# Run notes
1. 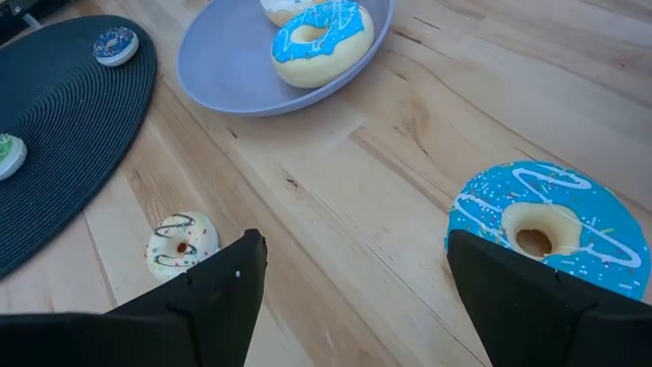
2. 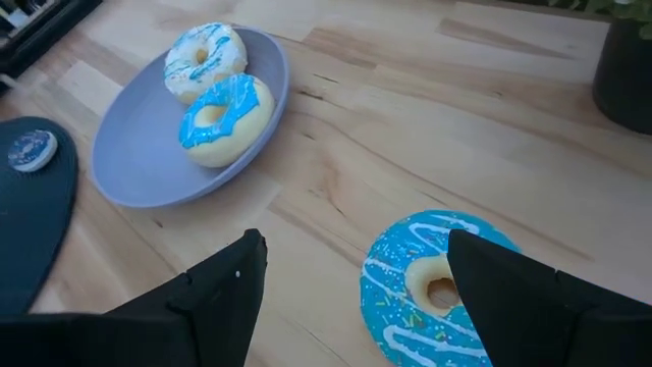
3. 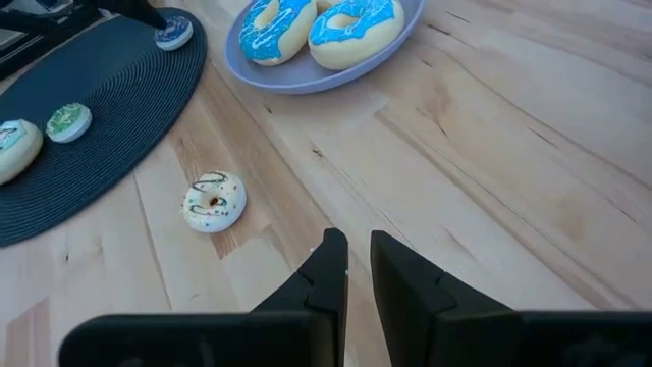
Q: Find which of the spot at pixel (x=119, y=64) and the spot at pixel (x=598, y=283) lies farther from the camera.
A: the spot at pixel (x=119, y=64)
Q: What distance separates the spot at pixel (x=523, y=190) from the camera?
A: 193 mm
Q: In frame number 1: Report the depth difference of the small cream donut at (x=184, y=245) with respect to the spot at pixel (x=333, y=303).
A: 30 mm
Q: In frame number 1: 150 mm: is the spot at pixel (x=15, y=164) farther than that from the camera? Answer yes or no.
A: yes
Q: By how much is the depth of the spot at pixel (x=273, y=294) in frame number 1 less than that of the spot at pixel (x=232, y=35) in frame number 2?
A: 99 mm
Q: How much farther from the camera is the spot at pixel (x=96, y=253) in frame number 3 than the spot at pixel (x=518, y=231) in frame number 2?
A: 87 mm
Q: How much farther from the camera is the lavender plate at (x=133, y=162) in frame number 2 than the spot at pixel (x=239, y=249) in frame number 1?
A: 208 mm
